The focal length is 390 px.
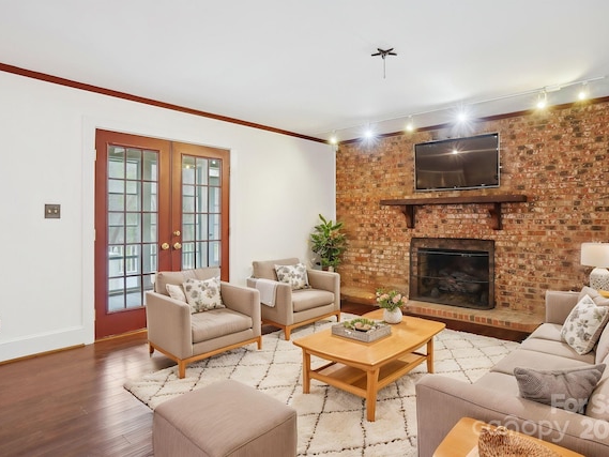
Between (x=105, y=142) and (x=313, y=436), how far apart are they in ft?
11.7

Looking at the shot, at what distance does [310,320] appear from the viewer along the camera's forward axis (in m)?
4.50

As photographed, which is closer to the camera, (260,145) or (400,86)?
(400,86)

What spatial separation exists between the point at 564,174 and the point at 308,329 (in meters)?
3.53

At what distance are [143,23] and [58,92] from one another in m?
1.68

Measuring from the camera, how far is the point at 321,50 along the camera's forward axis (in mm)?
3145

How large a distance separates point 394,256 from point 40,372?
456 cm

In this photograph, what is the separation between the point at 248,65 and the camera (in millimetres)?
3479

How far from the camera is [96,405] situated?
277 centimetres

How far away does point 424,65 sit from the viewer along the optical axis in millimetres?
3409

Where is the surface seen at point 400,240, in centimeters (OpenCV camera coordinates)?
(149, 18, 590)

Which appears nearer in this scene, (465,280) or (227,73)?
(227,73)

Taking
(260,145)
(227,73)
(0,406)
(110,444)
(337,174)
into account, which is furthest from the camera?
(337,174)

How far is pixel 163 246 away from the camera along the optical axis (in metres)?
4.63

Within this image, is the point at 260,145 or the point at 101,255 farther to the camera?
the point at 260,145

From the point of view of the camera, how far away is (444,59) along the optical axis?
326 cm

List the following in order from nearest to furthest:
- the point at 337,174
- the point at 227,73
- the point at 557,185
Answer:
1. the point at 227,73
2. the point at 557,185
3. the point at 337,174

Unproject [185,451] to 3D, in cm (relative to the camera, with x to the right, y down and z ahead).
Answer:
(-51, 95, 167)

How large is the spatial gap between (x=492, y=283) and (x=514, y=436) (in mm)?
4170

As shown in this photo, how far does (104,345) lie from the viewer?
13.2 feet

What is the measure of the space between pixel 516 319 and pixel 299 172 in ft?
12.0

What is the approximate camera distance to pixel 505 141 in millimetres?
4884

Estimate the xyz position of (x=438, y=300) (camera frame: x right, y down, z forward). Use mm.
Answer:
(1936, 1036, 5500)
